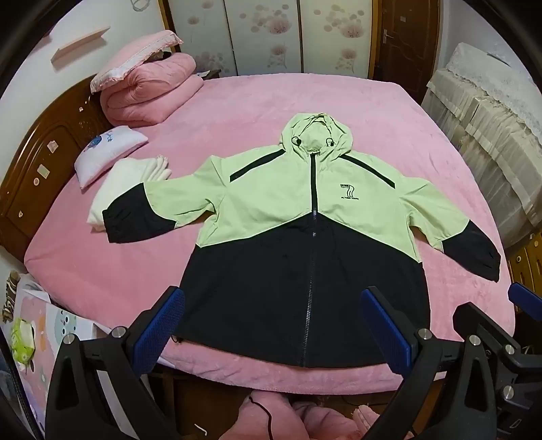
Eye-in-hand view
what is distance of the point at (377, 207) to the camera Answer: ~47.7 cm
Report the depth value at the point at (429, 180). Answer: ~51.1 cm
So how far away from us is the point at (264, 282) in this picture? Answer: ~40.9 cm
